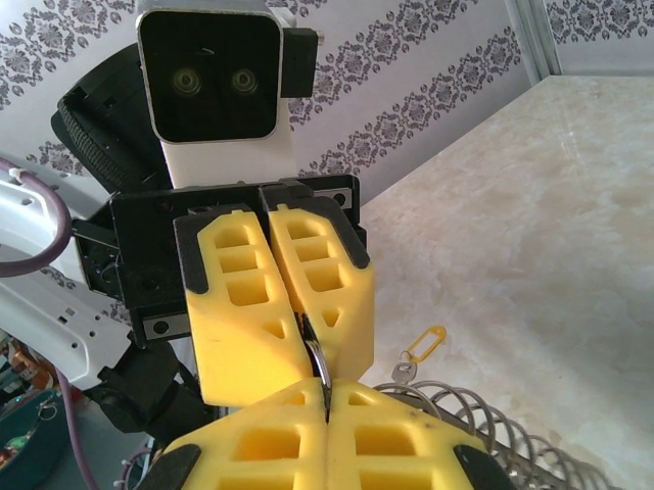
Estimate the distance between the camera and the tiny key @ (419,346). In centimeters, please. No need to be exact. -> 40 cm
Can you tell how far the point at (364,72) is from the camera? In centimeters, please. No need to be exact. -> 68 cm
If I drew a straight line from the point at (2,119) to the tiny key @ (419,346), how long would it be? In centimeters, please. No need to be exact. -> 66 cm
